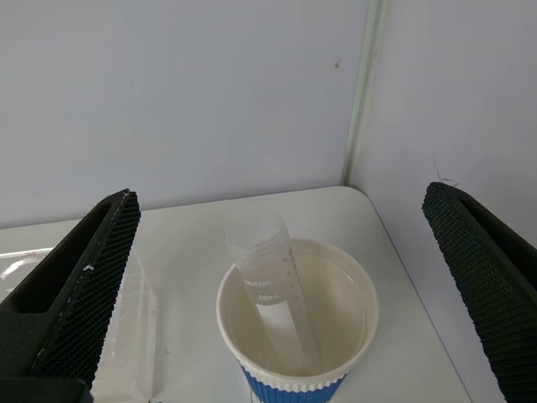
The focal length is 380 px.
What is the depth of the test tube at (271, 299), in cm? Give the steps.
Actual span ≈ 2.6 cm
Edge pixels: (255, 306), (301, 287)
Apparent span = √((301 - 255)² + (306 - 287)²) = 50 px
Depth = focal length × actual span / apparent span = 380 × 2.6 / 50 = 19.8 cm
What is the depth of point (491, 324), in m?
0.089
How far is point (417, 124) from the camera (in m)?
0.242
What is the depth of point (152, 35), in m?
0.253
